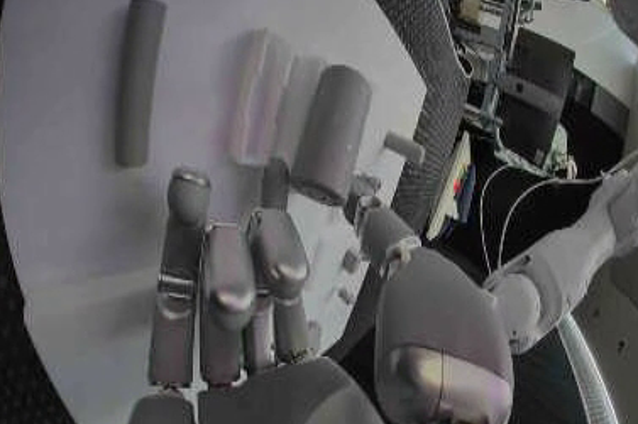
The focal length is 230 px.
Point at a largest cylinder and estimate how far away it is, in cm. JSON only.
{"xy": [329, 134], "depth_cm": 12.0}
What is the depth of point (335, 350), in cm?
45.8
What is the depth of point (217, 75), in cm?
9.8
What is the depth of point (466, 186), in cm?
127.1
